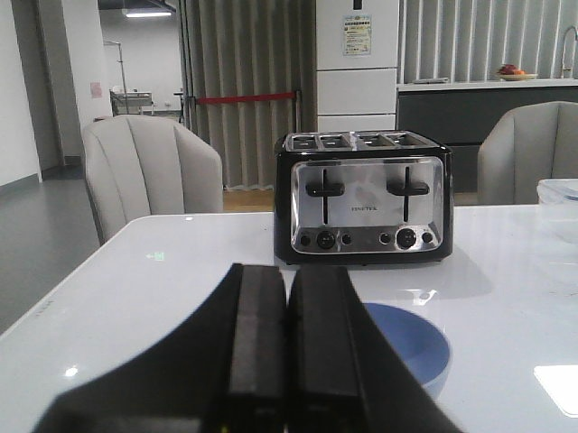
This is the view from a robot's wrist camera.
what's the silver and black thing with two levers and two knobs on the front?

a toaster

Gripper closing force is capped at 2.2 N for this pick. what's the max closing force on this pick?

2.2 N

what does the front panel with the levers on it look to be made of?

It looks like brushed metal, probably stainless steel.

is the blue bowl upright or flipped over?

It's upright, with its open side facing up.

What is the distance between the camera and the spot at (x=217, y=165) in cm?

167.0 cm

